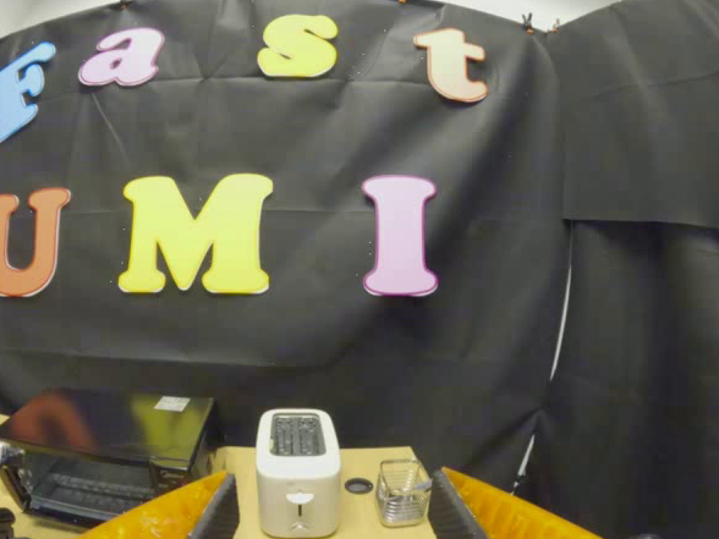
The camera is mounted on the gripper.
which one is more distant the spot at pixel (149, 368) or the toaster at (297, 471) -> The spot at pixel (149, 368).
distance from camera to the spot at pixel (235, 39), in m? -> 0.815 m.
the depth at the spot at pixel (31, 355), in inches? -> 28.2 in.
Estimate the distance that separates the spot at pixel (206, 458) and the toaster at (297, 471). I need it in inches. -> 5.6 in.
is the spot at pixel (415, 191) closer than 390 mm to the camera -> No.
